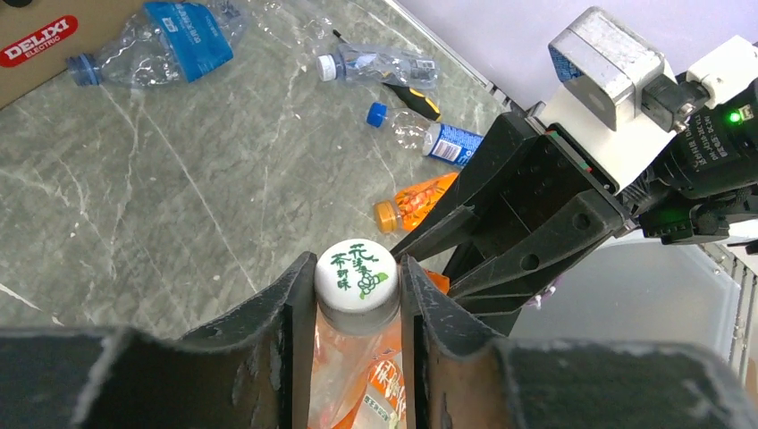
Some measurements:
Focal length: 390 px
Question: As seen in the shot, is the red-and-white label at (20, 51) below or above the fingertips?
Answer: Above.

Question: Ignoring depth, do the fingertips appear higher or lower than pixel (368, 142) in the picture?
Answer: Lower.

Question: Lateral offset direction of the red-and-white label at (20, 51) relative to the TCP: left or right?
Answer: left

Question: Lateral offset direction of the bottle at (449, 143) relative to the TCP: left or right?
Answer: right

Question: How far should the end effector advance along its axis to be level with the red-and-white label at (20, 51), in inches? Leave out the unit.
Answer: 10.1

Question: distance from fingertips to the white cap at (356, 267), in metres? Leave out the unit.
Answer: 0.021

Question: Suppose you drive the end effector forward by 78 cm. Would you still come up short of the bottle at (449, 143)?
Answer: No.

